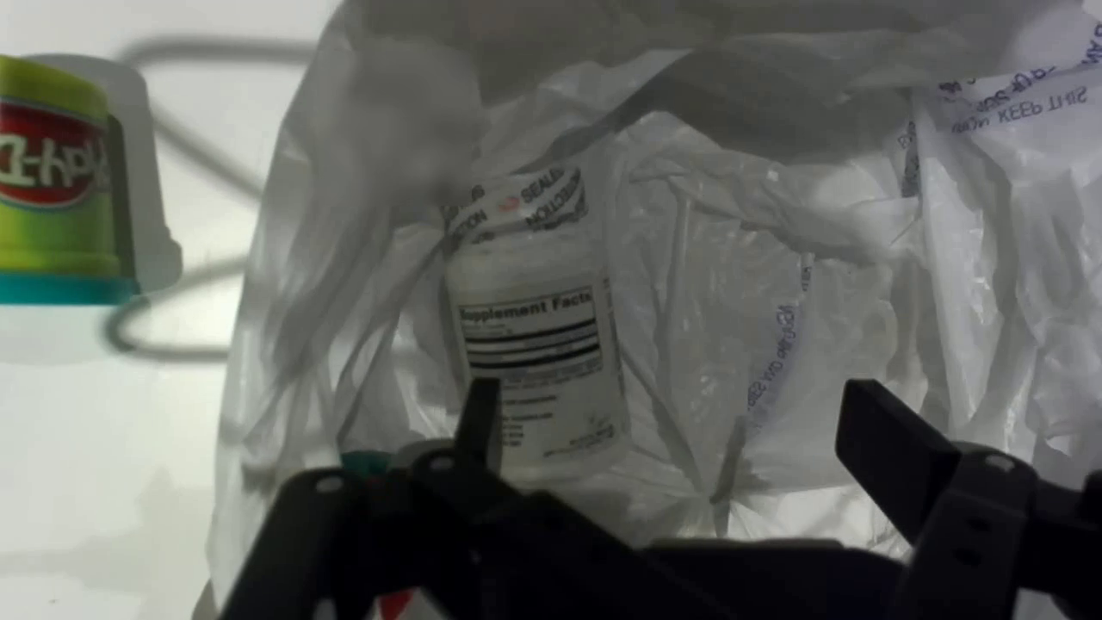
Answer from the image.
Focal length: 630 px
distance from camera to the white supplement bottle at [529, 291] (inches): 6
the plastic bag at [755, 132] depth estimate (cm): 21
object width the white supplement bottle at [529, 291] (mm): 41
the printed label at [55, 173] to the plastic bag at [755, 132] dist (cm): 19
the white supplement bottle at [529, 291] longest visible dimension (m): 0.07
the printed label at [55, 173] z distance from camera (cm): 15
